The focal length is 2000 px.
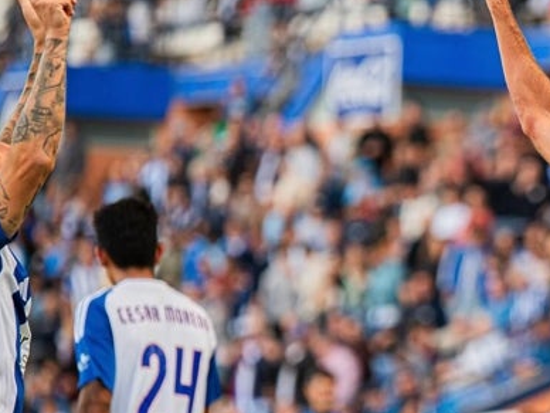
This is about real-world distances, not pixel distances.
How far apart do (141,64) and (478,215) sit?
12.8 meters

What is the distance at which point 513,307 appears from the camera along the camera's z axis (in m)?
19.0

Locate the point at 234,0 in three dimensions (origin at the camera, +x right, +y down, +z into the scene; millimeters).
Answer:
(-622, -3164, 30784)

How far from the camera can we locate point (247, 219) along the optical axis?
25.0m

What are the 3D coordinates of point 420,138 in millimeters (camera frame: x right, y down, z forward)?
(1740, -815, 23891)

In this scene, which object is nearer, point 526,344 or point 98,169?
point 526,344

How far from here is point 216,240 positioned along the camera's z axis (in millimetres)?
25396

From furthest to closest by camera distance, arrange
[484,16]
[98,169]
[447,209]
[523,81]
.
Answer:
1. [98,169]
2. [484,16]
3. [447,209]
4. [523,81]

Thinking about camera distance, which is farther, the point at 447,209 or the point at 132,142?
the point at 132,142

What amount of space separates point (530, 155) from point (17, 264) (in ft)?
48.7

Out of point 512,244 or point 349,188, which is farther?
point 349,188

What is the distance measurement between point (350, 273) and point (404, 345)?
7.53 feet

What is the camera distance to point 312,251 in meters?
23.0

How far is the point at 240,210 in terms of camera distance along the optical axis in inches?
993

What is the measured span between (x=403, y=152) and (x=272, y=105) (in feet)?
17.7

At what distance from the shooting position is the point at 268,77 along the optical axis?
28.9 m

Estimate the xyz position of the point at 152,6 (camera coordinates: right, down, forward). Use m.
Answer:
(-2.01, -3.28, 32.85)

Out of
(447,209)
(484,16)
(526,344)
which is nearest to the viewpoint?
(526,344)

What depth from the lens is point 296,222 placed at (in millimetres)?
24032

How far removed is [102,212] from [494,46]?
693 inches

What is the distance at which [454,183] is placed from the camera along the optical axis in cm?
2196

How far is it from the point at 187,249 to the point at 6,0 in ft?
44.3

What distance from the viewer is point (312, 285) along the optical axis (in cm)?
2245
